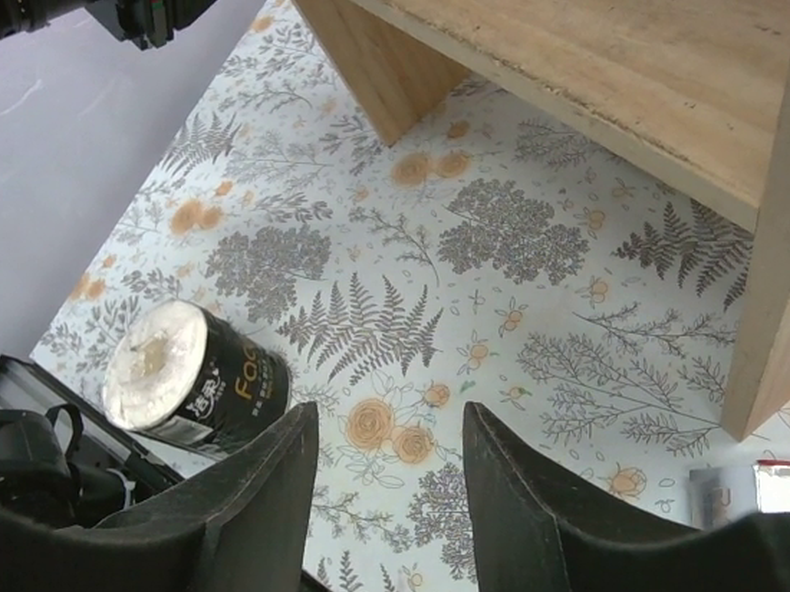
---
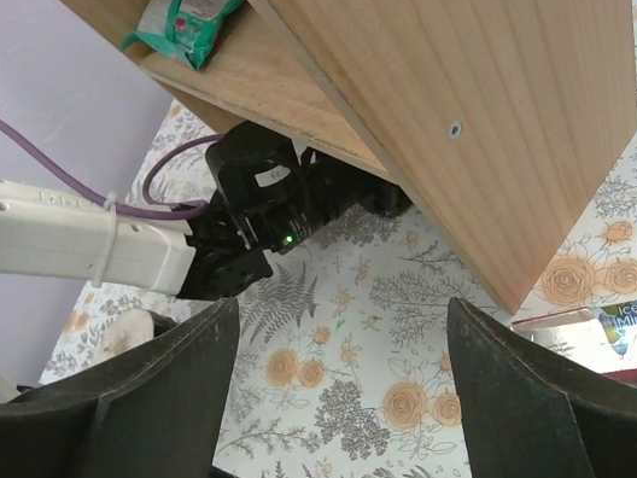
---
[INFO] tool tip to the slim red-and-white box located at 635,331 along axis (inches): 3
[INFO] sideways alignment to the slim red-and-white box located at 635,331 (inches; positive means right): 8
